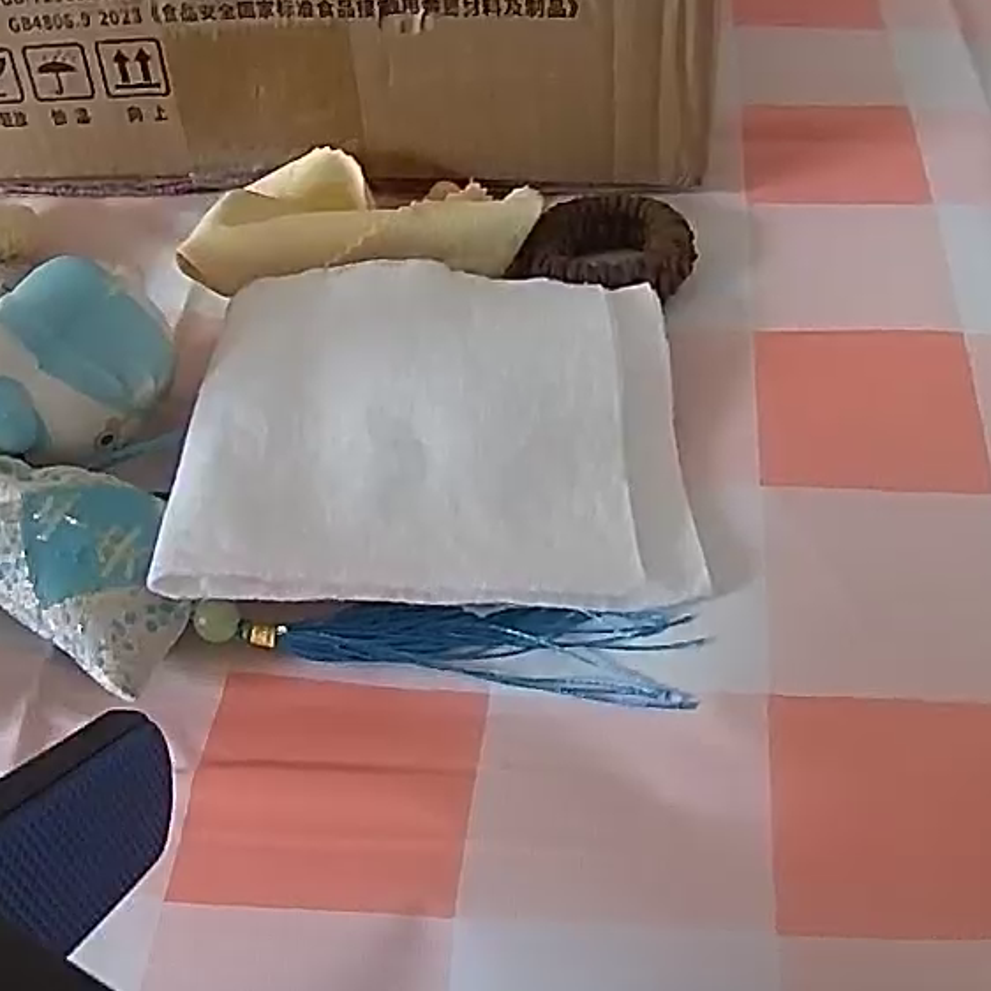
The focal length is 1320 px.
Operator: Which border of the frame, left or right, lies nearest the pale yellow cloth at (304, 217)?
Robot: left
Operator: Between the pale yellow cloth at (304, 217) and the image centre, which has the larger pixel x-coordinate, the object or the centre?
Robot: the centre
